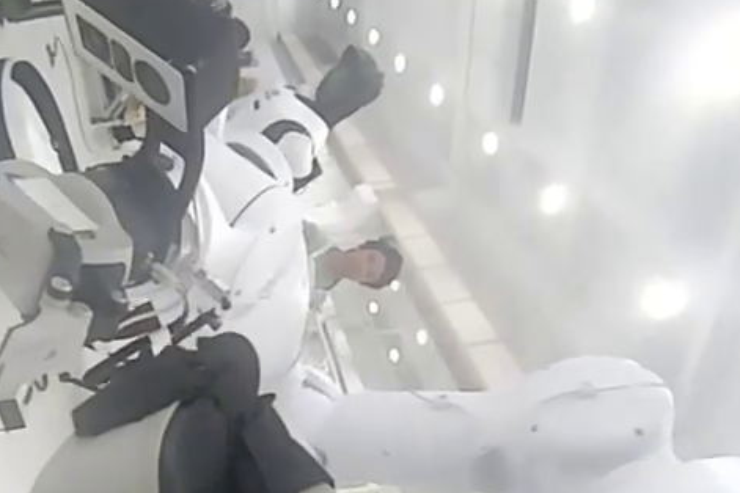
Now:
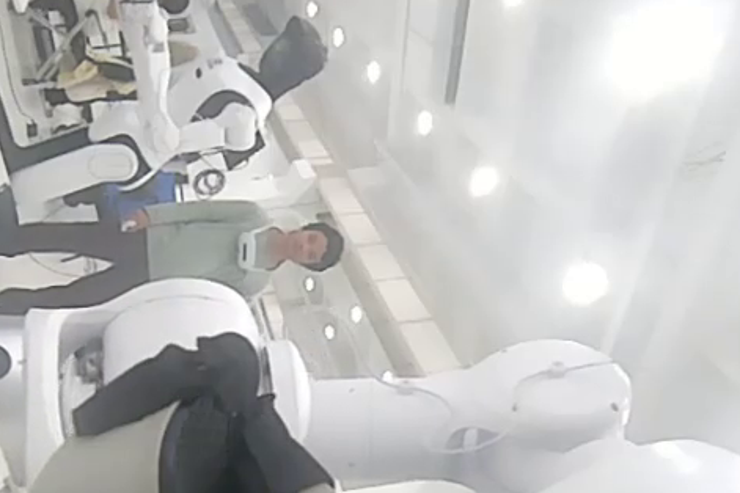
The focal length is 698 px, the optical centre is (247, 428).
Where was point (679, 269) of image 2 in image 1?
out of view
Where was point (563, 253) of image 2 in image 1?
[641, 270]
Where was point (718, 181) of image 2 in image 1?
out of view
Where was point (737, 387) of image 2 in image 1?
out of view
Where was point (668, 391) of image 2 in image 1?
out of view
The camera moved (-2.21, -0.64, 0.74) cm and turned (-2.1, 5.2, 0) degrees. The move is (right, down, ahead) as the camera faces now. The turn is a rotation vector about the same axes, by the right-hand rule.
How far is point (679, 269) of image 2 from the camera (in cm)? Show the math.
Same point in image 1: out of view, so can't triangulate
Depth ≈ 426.0 cm
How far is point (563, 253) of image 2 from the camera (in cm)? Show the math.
Same point in image 1: (641, 270)
Lens distortion: small
Without the rotation = (641, 270) rotated by (2.1, -5.2, 0) degrees = (564, 251)
Parallax in y = 251 - 253 = -2 px, too small to triangulate
Depth ≈ 503.8 cm
